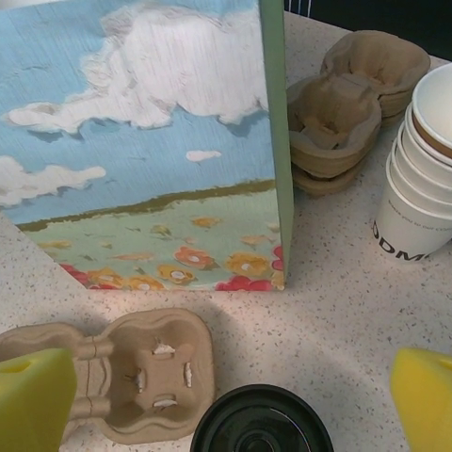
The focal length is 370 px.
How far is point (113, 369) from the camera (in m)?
0.315
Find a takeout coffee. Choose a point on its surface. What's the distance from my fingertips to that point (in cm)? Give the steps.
Where the fingertips would meet: at (231, 366), depth ≈ 9.3 cm
Takeout coffee: at (262, 422), depth ≈ 22.5 cm
Forward = object depth - fingertip depth = 22.5 - 9.3 = 13.2 cm
Right of the fingertips ≈ 2.1 cm
Down from the fingertips ≈ 8.3 cm
Straight-line distance = sqrt(forward^2 + right^2 + down^2) = sqrt(13.2^2 + 2.1^2 + 8.3^2) = 15.7 cm
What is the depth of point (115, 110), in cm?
20.2
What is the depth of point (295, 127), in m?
0.399
